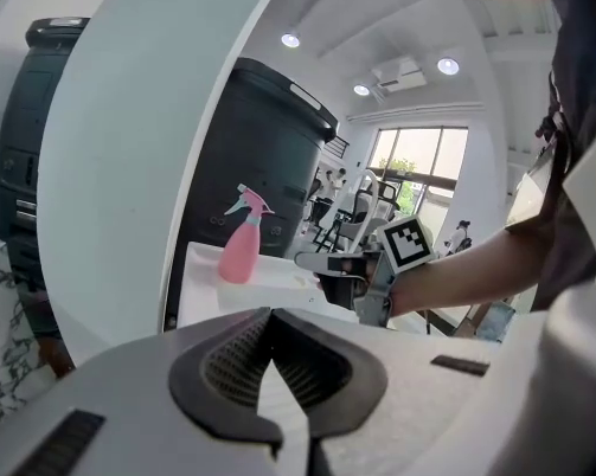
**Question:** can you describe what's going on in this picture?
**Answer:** a gripper with dark, textured fingers is in the foreground, and a pink spray bottle stands on a white surface beyond it. someone's arm reaches in from the right next to a device with a black and white square marker. large dark containers are on the left, and there are chairs and a big window in the background.

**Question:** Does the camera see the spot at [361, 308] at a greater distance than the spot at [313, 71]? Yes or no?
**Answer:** No

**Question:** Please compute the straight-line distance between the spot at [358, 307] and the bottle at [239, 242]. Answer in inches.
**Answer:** They're about 10.2 in apart.

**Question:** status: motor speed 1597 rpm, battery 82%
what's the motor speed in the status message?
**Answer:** 1597 rpm

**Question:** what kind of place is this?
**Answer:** it's an indoor room with white walls, ceiling lights and a large window, like an office or lab.

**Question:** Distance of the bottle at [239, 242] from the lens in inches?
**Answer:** 14.5 in, roughly.

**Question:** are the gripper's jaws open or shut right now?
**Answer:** they look closed or nearly closed, with the tips meeting.

